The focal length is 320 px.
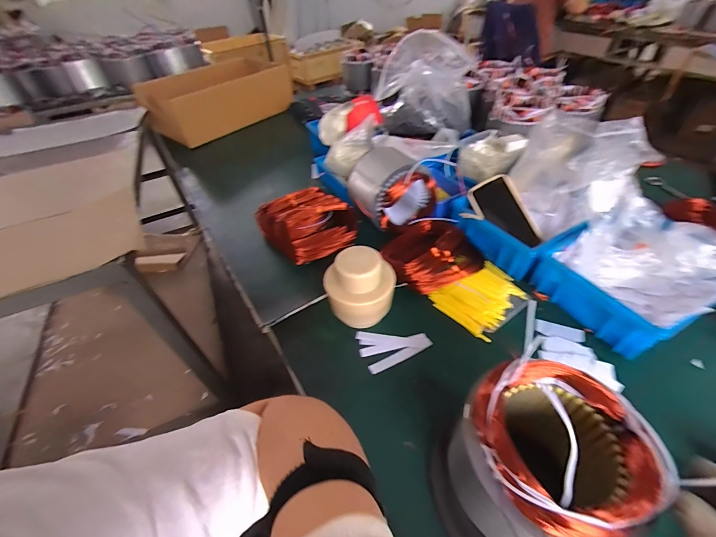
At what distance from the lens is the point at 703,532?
0.712ft

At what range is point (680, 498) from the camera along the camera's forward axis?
238 mm

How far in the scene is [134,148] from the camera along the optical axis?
3.605 feet

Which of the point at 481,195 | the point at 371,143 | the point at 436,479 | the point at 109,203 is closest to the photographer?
the point at 436,479

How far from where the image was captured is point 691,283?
507 millimetres

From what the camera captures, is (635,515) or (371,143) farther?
(371,143)

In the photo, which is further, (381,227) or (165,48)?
(165,48)

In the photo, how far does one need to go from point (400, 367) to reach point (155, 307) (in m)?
1.140

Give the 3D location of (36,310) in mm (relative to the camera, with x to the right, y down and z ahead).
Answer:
(-1539, 200, 1518)

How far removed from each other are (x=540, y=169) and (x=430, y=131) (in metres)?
0.345

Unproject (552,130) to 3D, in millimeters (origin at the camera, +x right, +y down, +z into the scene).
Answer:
(342, -242, 557)

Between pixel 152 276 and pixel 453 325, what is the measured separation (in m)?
1.406

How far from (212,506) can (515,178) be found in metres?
0.701

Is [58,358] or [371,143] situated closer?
[371,143]

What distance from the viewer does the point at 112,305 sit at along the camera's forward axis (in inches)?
55.35

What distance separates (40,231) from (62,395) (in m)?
0.809

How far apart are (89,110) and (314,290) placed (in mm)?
1564

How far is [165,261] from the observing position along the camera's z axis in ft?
5.132

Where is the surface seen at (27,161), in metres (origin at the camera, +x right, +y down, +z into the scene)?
(-1.115, -0.360, 1.069)

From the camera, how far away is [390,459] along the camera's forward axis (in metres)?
0.418

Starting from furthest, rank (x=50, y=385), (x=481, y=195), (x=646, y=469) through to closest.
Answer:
(x=50, y=385) → (x=481, y=195) → (x=646, y=469)

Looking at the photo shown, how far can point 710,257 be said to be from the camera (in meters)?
0.479

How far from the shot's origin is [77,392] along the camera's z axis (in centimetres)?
123.7
